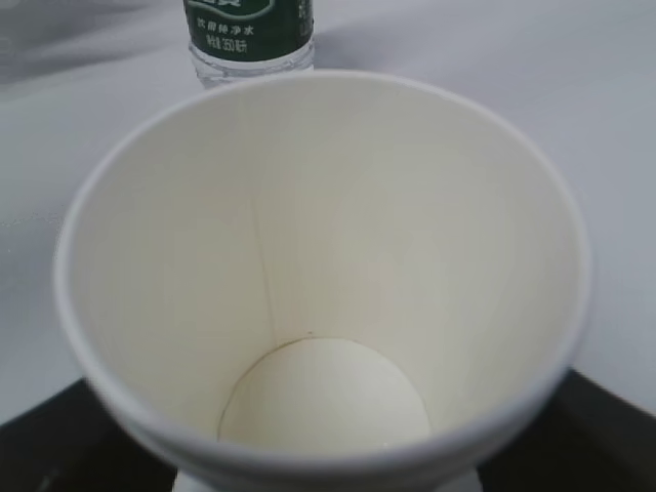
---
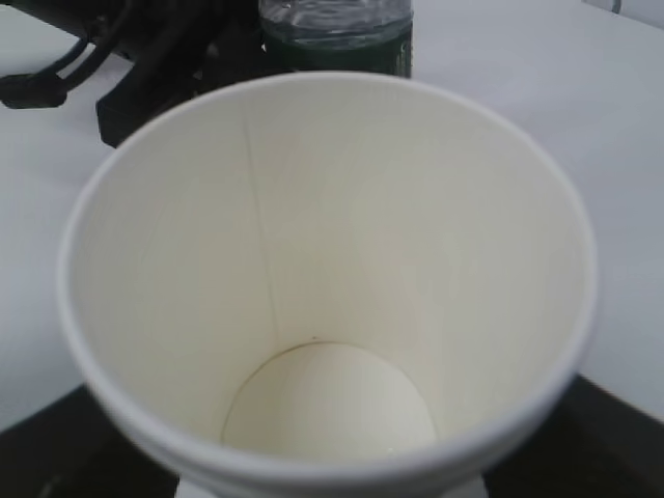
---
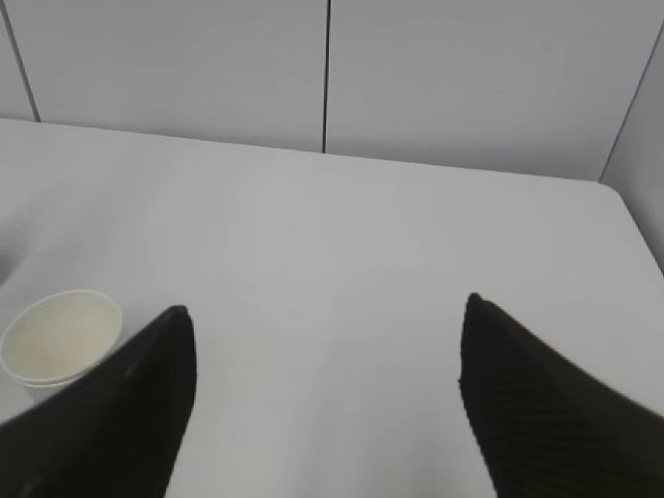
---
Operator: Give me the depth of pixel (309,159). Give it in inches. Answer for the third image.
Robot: I'd estimate 26.3 inches.
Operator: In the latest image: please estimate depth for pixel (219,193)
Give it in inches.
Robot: Estimated at 23.3 inches.
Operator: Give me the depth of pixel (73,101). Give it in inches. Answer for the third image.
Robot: About 26.9 inches from the camera.
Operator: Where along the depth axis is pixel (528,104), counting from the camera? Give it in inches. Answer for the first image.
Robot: About 11.5 inches from the camera.
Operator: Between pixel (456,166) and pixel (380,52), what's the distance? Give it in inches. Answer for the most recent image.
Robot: About 7.5 inches apart.
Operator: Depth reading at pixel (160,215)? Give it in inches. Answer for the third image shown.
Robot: 21.6 inches from the camera.
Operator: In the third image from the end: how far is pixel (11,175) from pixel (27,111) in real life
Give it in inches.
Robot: The distance is about 2.6 inches.
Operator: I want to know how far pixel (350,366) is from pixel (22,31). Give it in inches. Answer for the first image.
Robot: They're about 14.9 inches apart.
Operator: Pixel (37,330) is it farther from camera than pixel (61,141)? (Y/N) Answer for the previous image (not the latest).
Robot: N.
